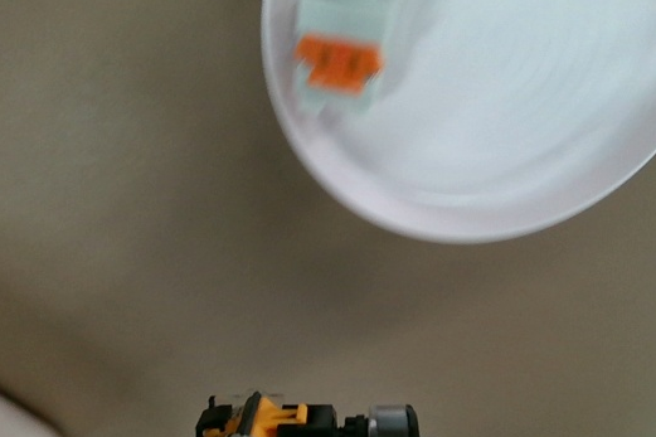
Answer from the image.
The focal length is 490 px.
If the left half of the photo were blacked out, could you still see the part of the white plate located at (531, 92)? yes
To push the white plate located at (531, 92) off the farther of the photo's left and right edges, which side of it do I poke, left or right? right
